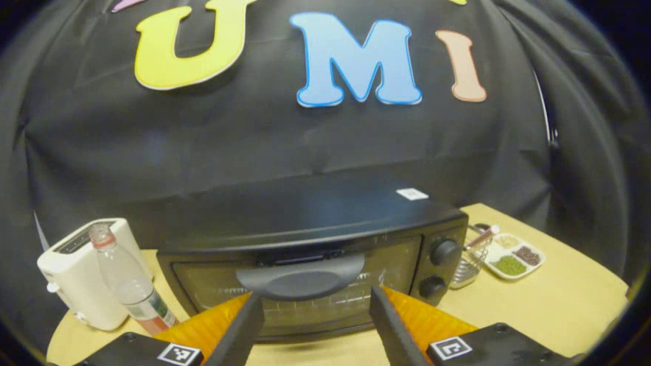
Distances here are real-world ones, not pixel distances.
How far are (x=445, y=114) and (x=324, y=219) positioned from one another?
606mm

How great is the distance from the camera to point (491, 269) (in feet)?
1.125

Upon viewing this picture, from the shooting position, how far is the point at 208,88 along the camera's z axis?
47.0 cm

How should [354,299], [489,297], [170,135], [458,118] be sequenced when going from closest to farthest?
[354,299], [489,297], [170,135], [458,118]

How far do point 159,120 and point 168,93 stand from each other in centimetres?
7.8

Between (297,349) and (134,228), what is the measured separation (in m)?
0.562

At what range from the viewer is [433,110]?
61.8 cm

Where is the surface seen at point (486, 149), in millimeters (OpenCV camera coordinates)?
(577, -137, 695)

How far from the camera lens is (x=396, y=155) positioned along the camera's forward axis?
0.615 m

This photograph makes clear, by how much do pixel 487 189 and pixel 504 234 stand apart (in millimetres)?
349

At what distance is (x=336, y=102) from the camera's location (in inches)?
21.86

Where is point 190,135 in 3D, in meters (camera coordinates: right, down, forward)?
(-0.318, -0.131, 0.485)

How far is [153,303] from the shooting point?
0.210 meters

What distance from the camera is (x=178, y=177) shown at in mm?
497

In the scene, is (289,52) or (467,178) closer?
(289,52)

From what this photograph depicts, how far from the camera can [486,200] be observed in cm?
74.1

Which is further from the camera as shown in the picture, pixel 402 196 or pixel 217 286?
pixel 402 196

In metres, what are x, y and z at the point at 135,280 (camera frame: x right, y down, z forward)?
(-0.232, 0.136, 0.196)

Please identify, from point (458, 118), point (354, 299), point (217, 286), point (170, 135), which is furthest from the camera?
point (458, 118)

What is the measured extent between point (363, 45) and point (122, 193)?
31.42 inches

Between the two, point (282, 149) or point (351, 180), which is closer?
point (351, 180)

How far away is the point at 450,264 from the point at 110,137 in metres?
0.781

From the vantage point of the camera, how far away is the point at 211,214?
0.911 feet
